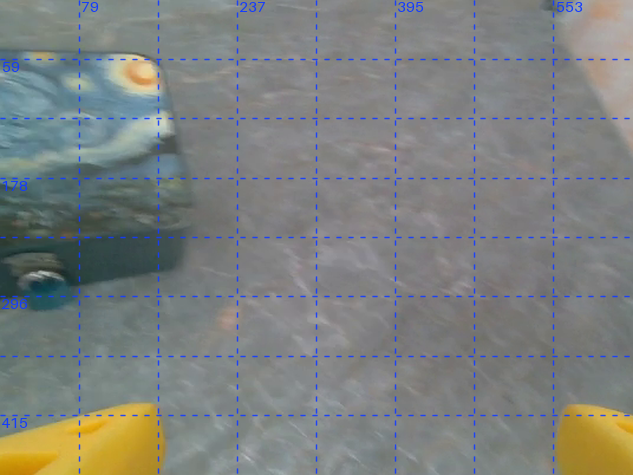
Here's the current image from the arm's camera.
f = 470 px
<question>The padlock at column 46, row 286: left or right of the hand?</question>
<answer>Confirmed: left.</answer>
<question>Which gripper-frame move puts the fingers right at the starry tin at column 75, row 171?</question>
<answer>Move 6.3 inches to the left, 0.1 inches up and 7.1 inches forward.</answer>
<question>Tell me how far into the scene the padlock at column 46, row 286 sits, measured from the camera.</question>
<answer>Roughly 10.6 inches from the viewpoint.</answer>
